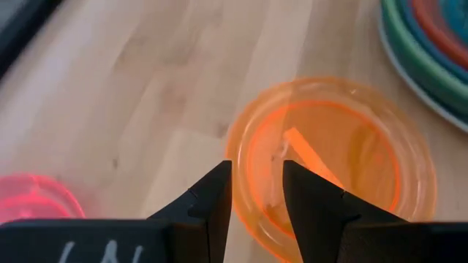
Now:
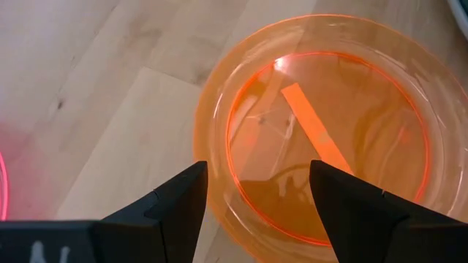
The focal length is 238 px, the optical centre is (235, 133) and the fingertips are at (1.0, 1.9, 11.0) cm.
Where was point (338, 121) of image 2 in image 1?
[330, 153]
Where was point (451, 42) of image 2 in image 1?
[398, 86]
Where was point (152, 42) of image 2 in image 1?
[180, 107]
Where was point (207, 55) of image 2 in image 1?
[224, 113]
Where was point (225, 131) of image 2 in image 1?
[247, 169]
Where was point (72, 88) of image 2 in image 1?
[123, 148]
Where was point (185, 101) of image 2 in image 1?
[212, 150]
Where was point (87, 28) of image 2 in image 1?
[129, 100]
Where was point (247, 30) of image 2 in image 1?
[251, 91]
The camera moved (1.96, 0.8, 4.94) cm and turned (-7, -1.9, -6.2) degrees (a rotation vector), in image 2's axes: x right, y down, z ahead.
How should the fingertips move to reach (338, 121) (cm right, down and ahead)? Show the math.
Match in image 1: (330, 153)
Lens distortion: small, but the point shifts too little to triangulate reliably
Depth ≈ 14.2 cm
Right of the camera = (x - centre x) · depth / focal length = (338 - 235) · 14.2 / 238 = 6.1 cm
Down from the camera = (y - centre y) · depth / focal length = (121 - 133) · 14.2 / 238 = -0.7 cm
Offset = (right, down, depth) - fingertips = (6.1, -0.7, 14.2) - (1.0, 1.9, 11.0) = (5.1, -2.6, 3.2) cm
Between the fingers? no
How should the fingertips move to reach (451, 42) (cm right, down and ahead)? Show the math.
Match in image 1: (398, 86)
Lens distortion: small
Without the rotation = (398, 86) rotated by (7, 1.9, 6.2) degrees = (421, 73)
Disparity in y = 73 - 42 = 31 px
Pixels from centre = 73 - 133 = -60 px
Depth = (focal length · move down - pixels from centre · move ahead) / disparity = (238 · 0.8 - (-60) · 4.94) / 31 = (190.4 - (-296.4)) / 31 = 486.8 / 31 = 15.7 cm
Right of the camera ≈ 14.4 cm
Down from the camera ≈ -6.2 cm
Offset = (right, down, depth) - fingertips = (14.4, -6.2, 15.7) - (1.0, 1.9, 11.0) = (13.4, -8.1, 4.7) cm
Between the fingers? no
